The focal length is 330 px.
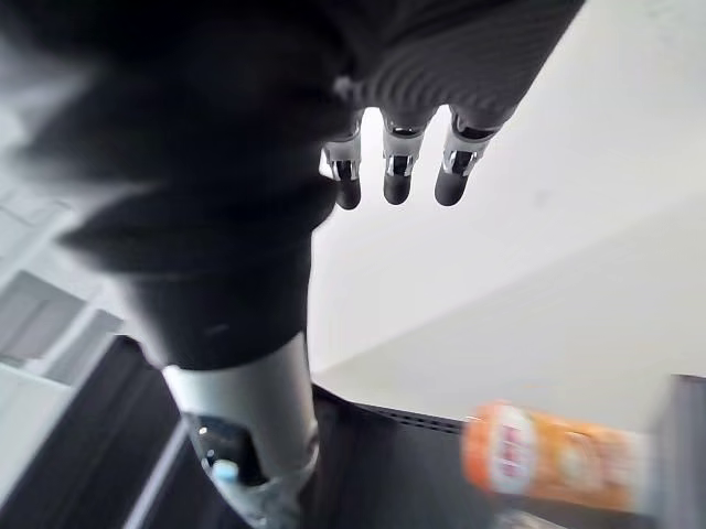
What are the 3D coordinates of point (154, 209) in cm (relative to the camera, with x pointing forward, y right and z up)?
(5.4, -3.1, 1.1)

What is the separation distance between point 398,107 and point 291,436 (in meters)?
0.09

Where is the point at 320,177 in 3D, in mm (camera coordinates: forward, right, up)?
(63, -5, 19)

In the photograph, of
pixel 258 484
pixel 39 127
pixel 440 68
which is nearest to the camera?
pixel 39 127

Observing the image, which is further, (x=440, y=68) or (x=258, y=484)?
(x=258, y=484)

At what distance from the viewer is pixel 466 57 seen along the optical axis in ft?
0.21

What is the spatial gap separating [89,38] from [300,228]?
0.126ft

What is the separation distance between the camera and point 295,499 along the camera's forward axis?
0.10m

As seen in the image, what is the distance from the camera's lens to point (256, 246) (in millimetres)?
62

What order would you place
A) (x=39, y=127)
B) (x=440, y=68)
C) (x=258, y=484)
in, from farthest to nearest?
(x=258, y=484), (x=440, y=68), (x=39, y=127)

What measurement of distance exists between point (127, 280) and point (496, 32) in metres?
0.08

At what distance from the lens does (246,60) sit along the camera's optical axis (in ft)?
0.14

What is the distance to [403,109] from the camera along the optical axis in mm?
76

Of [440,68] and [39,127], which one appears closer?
[39,127]

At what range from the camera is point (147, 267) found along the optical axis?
0.193 ft

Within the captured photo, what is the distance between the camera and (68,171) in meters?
0.05

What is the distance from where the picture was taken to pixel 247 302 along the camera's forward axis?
69 millimetres

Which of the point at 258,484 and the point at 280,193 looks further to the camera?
the point at 258,484

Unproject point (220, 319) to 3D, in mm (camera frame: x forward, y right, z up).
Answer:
(69, -26, -9)

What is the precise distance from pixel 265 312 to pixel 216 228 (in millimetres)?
22

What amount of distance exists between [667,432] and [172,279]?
9.81 inches

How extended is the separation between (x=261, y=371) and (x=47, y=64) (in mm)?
64

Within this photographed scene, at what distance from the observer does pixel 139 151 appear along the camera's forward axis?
0.154 feet
